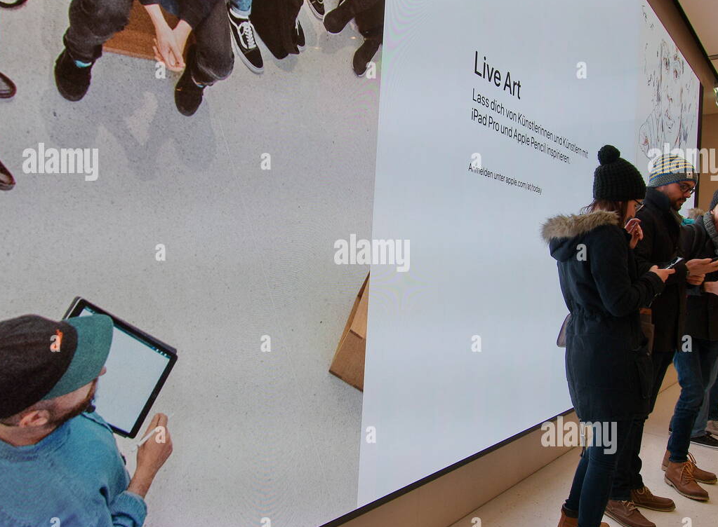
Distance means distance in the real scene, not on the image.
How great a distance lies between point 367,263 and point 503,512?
58.5 inches

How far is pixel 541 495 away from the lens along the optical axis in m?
2.67

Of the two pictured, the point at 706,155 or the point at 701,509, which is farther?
the point at 706,155

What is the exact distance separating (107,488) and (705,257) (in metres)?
3.13

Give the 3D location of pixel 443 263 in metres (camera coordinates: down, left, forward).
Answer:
(0.00, -0.33, 2.09)

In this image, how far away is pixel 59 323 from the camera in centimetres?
107

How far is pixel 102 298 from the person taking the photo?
1.14 meters

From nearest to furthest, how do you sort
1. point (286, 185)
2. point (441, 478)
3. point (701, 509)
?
point (286, 185), point (441, 478), point (701, 509)

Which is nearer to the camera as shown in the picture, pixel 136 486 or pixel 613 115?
pixel 136 486

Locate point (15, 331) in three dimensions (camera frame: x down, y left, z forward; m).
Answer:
(0.13, 0.64, 1.01)

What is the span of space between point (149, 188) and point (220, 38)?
0.42 metres

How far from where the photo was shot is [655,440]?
146 inches

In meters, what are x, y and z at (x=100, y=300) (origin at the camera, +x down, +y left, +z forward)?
(0.08, 0.54, 1.13)

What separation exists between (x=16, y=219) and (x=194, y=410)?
57cm

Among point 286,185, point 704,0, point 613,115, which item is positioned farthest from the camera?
point 704,0

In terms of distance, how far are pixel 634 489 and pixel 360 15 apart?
2501 mm

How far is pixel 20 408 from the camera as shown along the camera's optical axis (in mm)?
1010

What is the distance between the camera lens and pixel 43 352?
41.1 inches

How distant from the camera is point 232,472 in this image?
4.50 ft

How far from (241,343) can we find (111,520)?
0.48m

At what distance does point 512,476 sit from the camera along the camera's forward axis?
2740 millimetres

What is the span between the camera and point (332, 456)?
1636 mm

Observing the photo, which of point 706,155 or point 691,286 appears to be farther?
point 706,155
